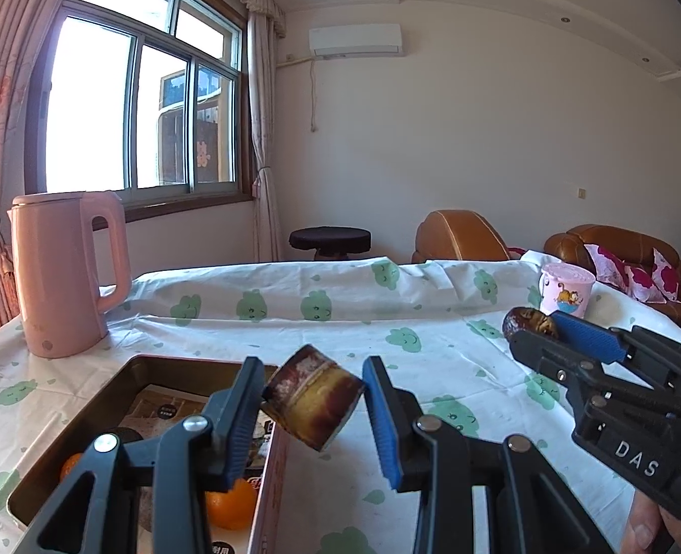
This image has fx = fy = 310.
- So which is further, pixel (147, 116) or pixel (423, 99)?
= pixel (423, 99)
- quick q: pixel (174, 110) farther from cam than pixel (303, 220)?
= No.
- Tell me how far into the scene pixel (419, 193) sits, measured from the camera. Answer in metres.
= 2.40
